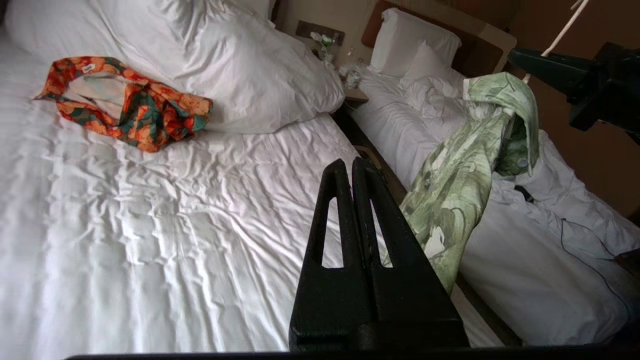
[request] width of the orange patterned garment? Report lengths in millimeters.
[reply] 203mm
[request] Check the length of the orange patterned garment. Report lengths in millimeters.
[reply] 434mm
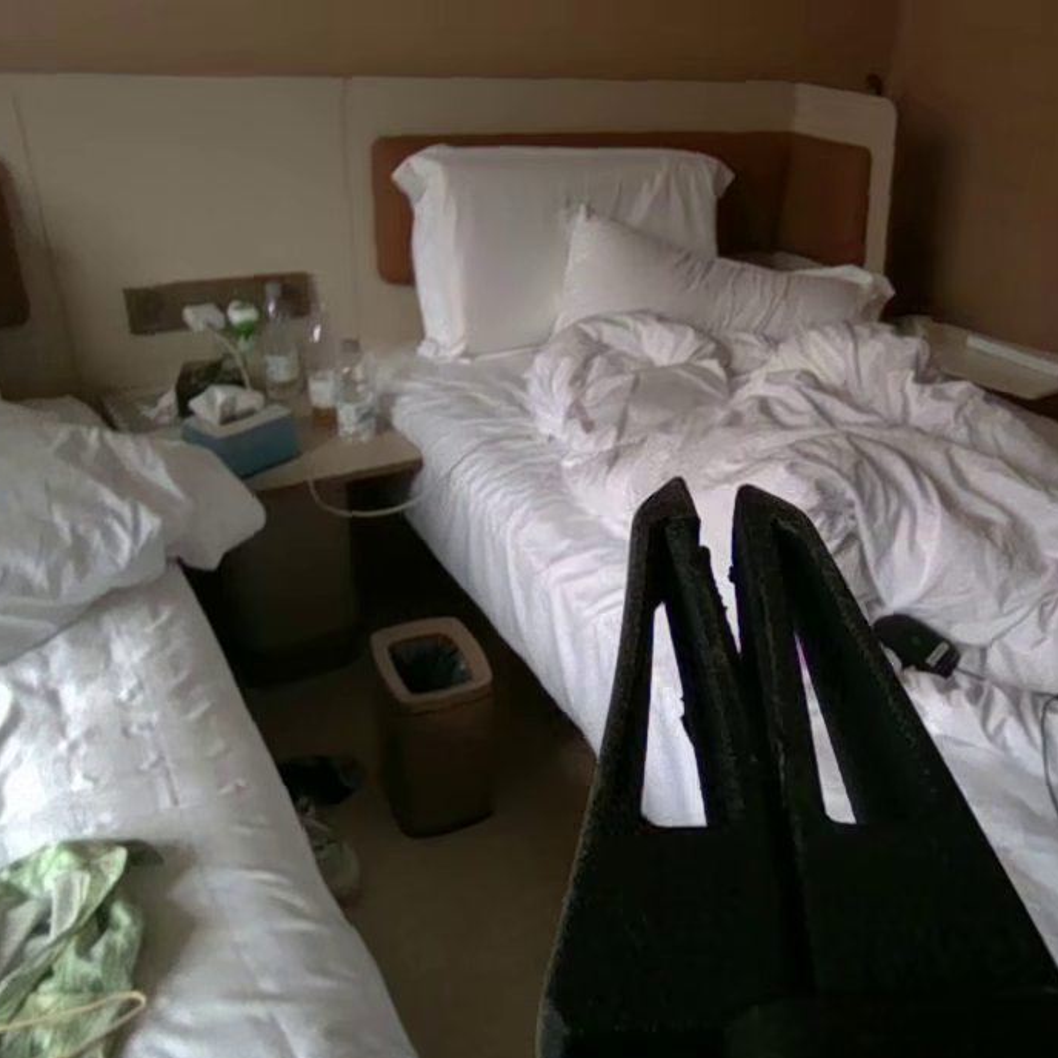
[request] width of the small brown wastebasket? Report lengths in millimeters.
[reply] 192mm
[request] Check the length of the small brown wastebasket. Report lengths in millimeters.
[reply] 390mm
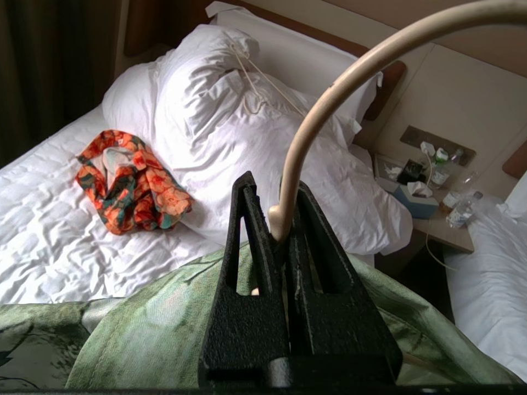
[request] width of the orange garment? Report lengths in millimeters.
[reply] 235mm
